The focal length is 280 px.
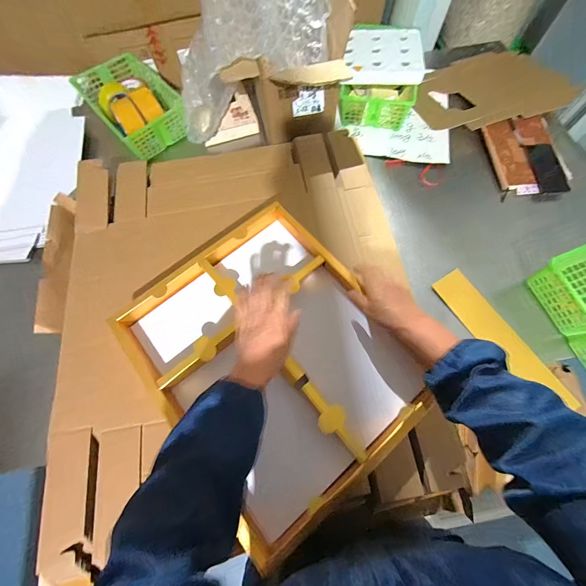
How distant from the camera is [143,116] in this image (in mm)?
793

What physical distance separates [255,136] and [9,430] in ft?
3.31

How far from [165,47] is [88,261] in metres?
0.74

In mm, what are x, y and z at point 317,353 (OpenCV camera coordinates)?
(42, 104, 490)

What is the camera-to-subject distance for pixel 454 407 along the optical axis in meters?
0.35

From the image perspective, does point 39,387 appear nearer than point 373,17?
Yes

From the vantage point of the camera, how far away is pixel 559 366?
1.22 metres

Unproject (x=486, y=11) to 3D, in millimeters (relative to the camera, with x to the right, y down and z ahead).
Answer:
(1072, -1563, 1581)

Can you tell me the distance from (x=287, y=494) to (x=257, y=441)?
0.626ft

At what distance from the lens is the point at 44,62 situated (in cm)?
119.3

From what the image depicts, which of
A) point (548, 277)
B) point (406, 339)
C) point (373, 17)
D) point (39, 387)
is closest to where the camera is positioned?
point (406, 339)

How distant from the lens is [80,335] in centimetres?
56.1

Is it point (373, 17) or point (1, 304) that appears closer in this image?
point (1, 304)

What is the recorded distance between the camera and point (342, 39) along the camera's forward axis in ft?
2.10

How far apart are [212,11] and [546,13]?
6.466 feet

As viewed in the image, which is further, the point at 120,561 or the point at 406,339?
the point at 406,339

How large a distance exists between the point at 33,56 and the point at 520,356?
1.97 metres

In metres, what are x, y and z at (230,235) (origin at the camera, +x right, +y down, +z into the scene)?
(-0.121, -0.112, 0.555)

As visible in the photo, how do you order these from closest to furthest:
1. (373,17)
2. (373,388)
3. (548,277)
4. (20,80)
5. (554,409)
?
(554,409), (373,388), (548,277), (373,17), (20,80)

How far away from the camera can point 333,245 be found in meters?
0.64

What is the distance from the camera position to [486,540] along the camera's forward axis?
0.38 metres

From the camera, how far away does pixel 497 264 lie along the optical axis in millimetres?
722

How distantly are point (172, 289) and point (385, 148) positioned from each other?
70.4 centimetres
